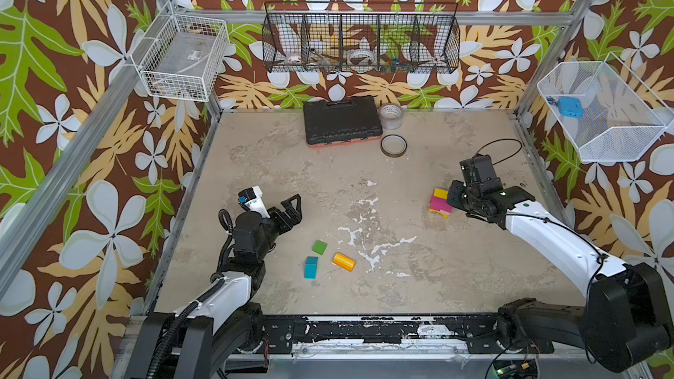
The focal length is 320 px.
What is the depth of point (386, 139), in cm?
113.1
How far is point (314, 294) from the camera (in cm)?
82.0
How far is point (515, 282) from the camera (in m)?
0.837
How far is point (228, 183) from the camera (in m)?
1.032
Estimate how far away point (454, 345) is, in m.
0.747
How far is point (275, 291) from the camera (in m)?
0.825
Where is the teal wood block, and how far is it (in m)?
(311, 263), 0.866 m
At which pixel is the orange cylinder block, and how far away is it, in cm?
(341, 260), 85.4 cm
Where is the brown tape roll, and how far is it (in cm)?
(393, 146), 111.3 cm
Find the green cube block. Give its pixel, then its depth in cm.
(319, 247), 89.5 cm
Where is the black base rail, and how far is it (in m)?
(481, 334), 0.754 m
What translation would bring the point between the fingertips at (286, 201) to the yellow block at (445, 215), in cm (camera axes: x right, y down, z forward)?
45.6, 5.1, 5.1
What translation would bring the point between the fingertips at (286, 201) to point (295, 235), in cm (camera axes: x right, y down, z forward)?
1.7, 10.7, 4.5
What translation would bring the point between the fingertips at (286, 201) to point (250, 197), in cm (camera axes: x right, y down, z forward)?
-6.5, -3.0, -11.1
